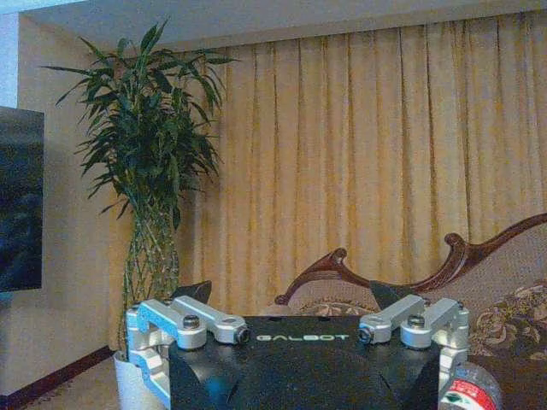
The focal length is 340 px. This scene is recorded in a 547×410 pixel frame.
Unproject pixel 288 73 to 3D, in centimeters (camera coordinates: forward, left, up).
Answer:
(242.2, -9.9, 97.9)

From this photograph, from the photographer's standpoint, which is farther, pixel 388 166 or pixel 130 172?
pixel 388 166

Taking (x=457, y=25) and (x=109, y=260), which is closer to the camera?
(x=457, y=25)

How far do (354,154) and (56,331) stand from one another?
2291mm

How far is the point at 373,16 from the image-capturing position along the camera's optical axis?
82.11 inches

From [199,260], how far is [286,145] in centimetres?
104.6

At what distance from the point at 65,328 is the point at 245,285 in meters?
1.238

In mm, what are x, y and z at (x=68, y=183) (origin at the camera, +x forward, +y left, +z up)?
(2288, 1408, 175)

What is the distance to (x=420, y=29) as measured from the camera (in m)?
2.234

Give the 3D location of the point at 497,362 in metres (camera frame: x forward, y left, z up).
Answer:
(0.533, -0.355, -0.246)

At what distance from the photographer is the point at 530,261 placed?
1.532 meters

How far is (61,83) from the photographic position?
2.231 m

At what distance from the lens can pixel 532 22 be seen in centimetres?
212.5

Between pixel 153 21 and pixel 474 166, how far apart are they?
2.226 m

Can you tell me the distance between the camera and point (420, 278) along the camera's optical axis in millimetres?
2139

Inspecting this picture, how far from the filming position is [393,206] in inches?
87.46

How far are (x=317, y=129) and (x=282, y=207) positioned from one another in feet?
1.979

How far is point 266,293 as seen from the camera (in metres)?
2.415

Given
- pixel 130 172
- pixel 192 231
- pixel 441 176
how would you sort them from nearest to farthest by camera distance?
pixel 130 172 < pixel 441 176 < pixel 192 231

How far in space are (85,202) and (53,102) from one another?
69.2 cm

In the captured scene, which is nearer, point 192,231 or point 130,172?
point 130,172

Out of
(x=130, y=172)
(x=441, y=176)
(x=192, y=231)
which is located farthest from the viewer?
(x=192, y=231)

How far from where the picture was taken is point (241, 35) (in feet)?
7.572
